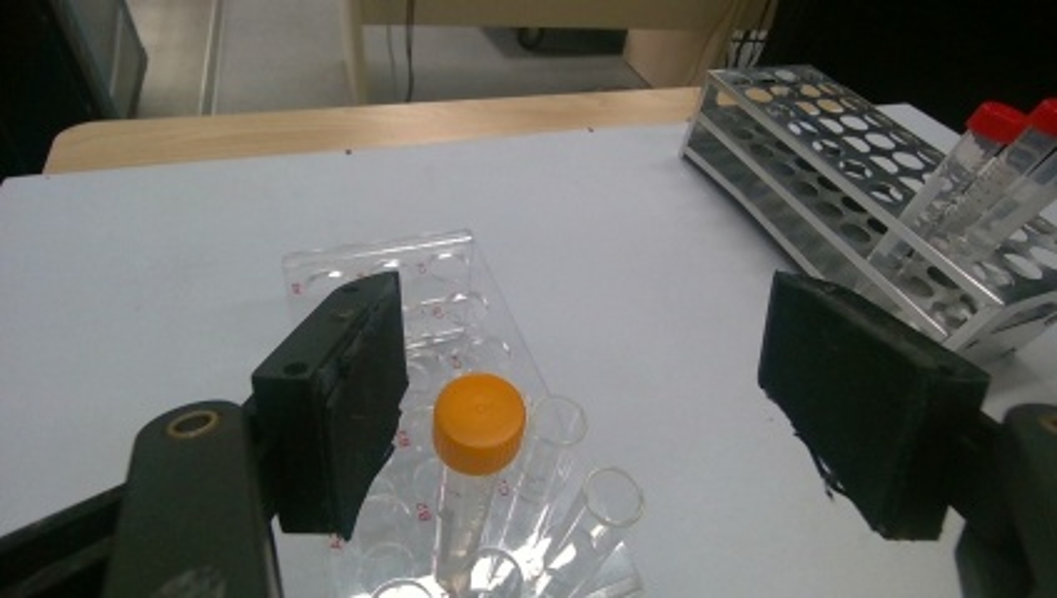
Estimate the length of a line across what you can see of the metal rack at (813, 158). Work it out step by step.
Physical size ≈ 25.2 cm
Edges: (703, 98), (1046, 325)
Size in the image = √((1046 − 703)² + (325 − 98)²) = 411 px
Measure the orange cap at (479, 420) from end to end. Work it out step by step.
Physical size ≈ 2.2 cm
Edges: (479, 374), (479, 474)
Size in the image = 474 − 374 = 100 px
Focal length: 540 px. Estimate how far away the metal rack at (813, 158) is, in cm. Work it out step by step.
Distance = focal length × physical size / size in the image = 540 × 25.2 / 411 = 33.1 cm
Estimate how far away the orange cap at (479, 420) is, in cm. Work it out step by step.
Distance = focal length × physical size / size in the image = 540 × 2.2 / 100 = 11.9 cm
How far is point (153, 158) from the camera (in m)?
0.388
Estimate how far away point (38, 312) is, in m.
0.263
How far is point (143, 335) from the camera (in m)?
0.262
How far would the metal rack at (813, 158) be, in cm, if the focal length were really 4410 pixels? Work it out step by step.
Distance = focal length × physical size / size in the image = 4410 × 25.2 / 411 = 270.4 cm
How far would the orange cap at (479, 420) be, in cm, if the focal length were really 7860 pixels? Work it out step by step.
Distance = focal length × physical size / size in the image = 7860 × 2.2 / 100 = 172.9 cm
